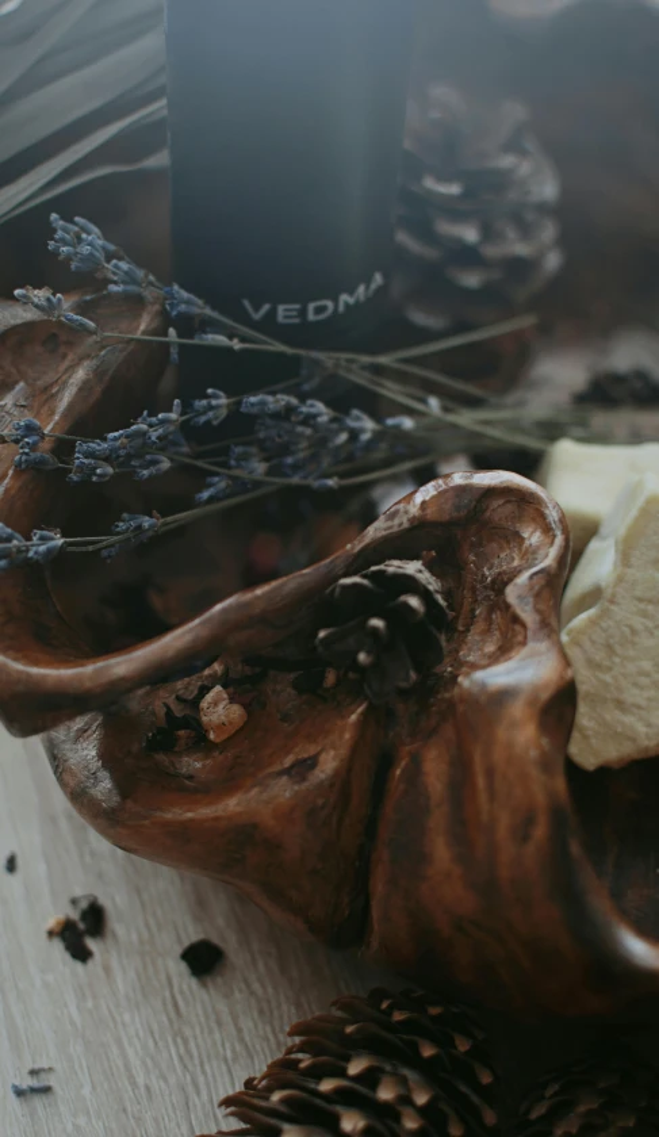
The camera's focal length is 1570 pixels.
Operator: need distance the dried lavender sprig @ (186, 303) to the spot at pixel (58, 510)
(A) 70 mm (B) 47 mm (C) 106 mm
Robot: A
Operator: Could you work out the distance between the spot at pixel (268, 750) and the spot at pixel (103, 869)?
(A) 21 mm (B) 205 mm (C) 44 mm (D) 95 mm
Robot: D
Operator: From the camera's viewpoint, is the spot at pixel (103, 869) closer in than the spot at pixel (378, 793)?
(A) No (B) Yes
Robot: A
Operator: Depth of the dried lavender sprig @ (186, 303) from the viewer?
(A) 276 mm (B) 456 mm (C) 101 mm (D) 167 mm
Robot: B
Operator: what depth is the spot at pixel (268, 750) at
(A) 591 mm (B) 418 mm
Robot: B
Operator: What is the depth value of the spot at pixel (58, 510)?
(A) 448 mm (B) 794 mm (C) 142 mm (D) 253 mm
Robot: A
